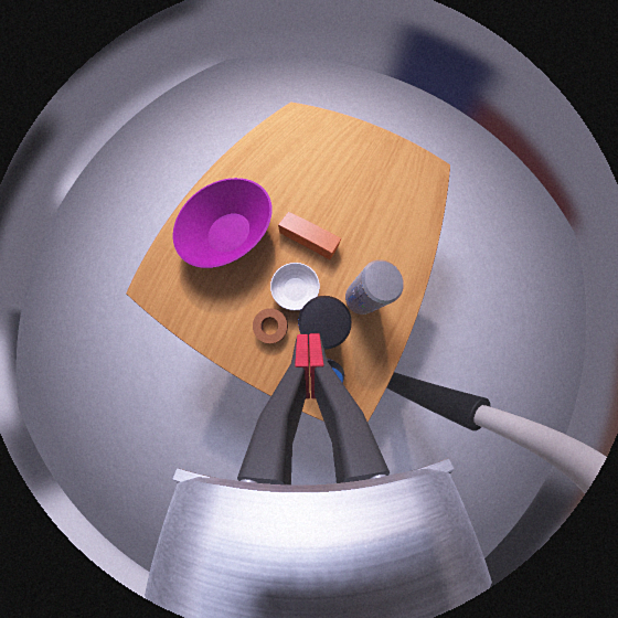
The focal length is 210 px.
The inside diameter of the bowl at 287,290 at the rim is 3.3 inches.
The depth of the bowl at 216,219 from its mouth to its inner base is 2.4 inches.
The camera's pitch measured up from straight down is 9°.
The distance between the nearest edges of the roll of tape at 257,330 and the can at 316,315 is 0.8 inches.
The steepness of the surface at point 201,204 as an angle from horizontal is 50°.
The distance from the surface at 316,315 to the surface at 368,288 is 3.1 inches.
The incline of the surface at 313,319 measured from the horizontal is 0°.
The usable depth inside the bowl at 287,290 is 1.1 inches.
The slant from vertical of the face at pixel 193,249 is 41°.
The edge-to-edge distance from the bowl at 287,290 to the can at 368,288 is 2.1 inches.
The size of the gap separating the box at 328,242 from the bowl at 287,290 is 1.7 inches.
